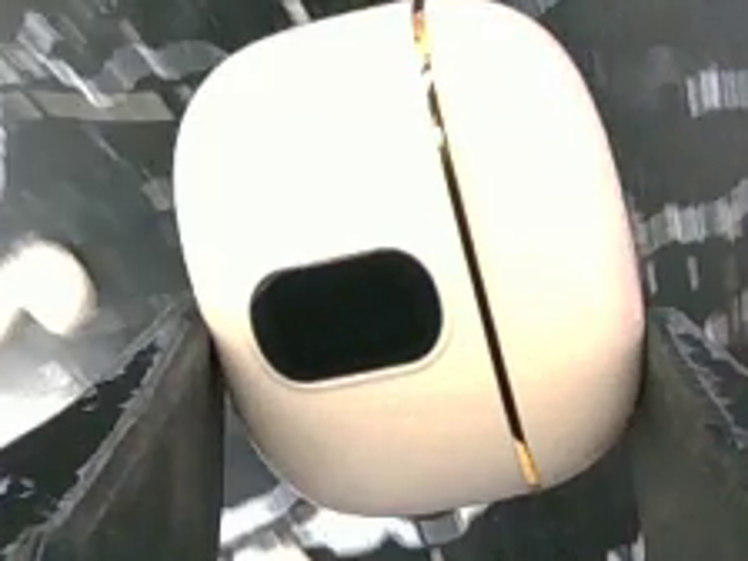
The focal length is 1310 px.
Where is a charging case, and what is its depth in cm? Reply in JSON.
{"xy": [402, 212], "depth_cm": 12.4}
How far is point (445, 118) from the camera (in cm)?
12.5
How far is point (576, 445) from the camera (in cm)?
13.3
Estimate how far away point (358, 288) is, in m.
0.125
